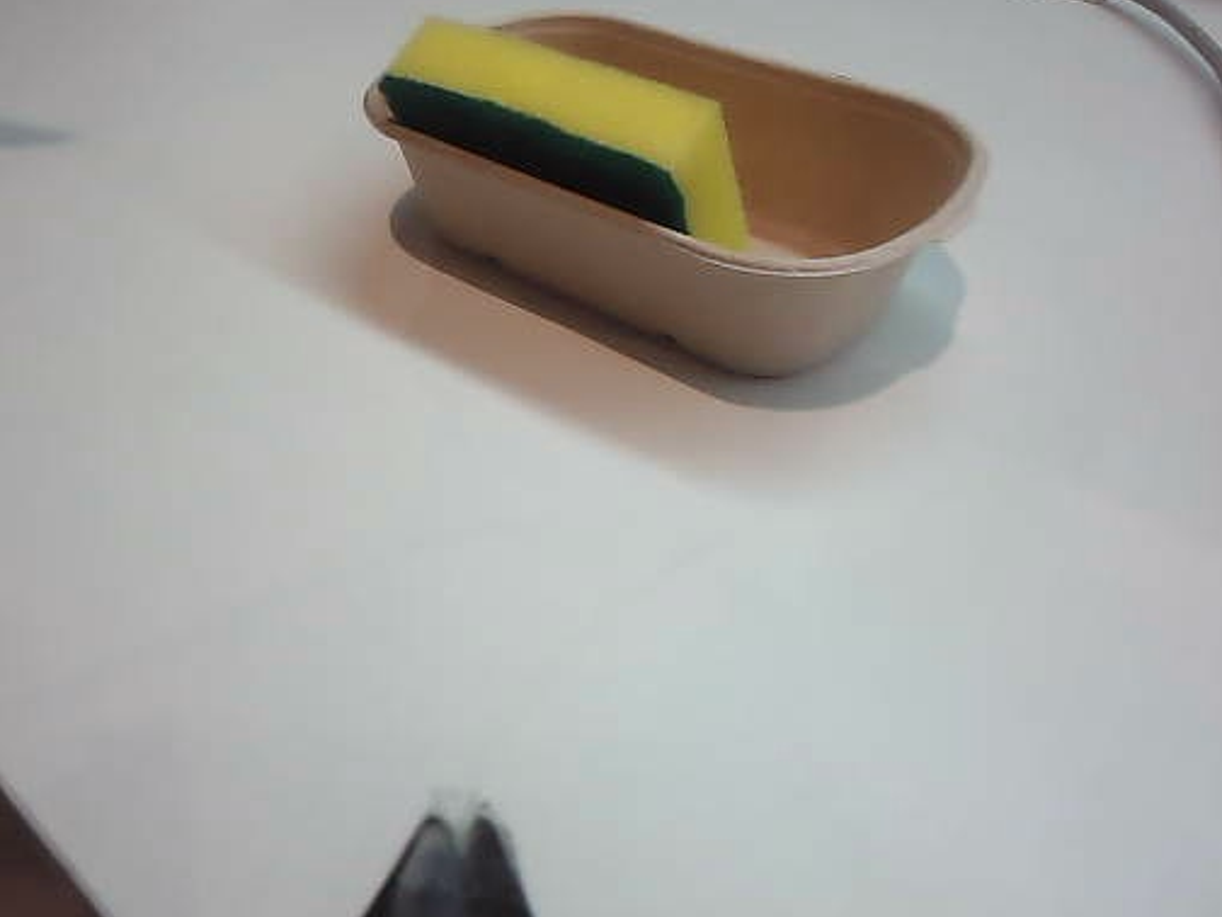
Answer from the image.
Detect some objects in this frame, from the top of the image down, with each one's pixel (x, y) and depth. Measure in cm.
1. yellow green sponge: [660, 154], 28.9 cm
2. brown bowl: [842, 183], 36.4 cm

